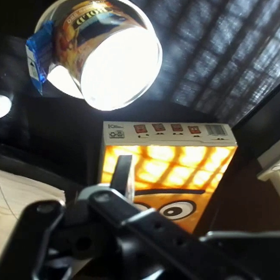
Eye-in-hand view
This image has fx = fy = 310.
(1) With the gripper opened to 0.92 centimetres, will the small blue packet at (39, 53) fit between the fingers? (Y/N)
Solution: N
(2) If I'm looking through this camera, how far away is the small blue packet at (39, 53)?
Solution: Approximately 27.3 centimetres
